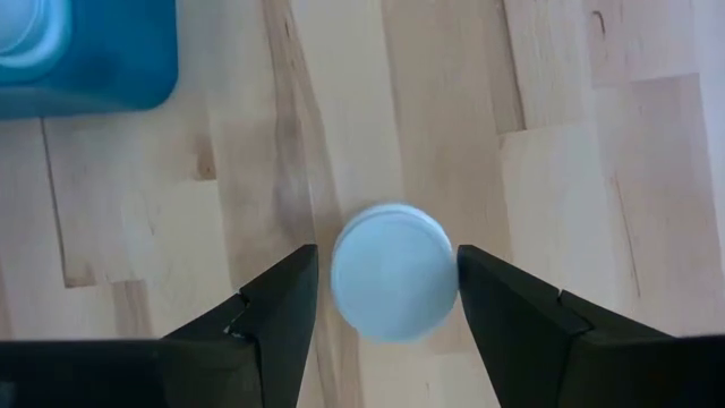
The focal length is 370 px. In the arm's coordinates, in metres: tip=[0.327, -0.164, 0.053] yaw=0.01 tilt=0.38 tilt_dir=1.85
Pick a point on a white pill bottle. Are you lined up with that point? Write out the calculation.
White pill bottle: at (393, 286)
Going straight down, the gripper lands at: (395, 266)
Offset right in the picture ≈ -0.001 m
Offset up in the picture ≈ -0.005 m
Picture right, in the arm's axes = (cos(yaw), sin(yaw)) = (cos(0.01), sin(0.01)) = (1.000, 0.010)
Picture up, in the arm's axes = (-sin(yaw), cos(yaw)) = (-0.010, 1.000)
Move = offset right × picture right + offset up × picture up = -0.001 × (1.000, 0.010) + (-0.005) × (-0.010, 1.000) = (-0.001, -0.005) m
Goal = tip + move = (0.327, -0.164) + (-0.001, -0.005) = (0.326, -0.169) m
Distance to move = √((-0.001)² + (-0.005)²) = 0.005 m
Lined up (within 0.02 m)? 0.005 < 0.02, so yes
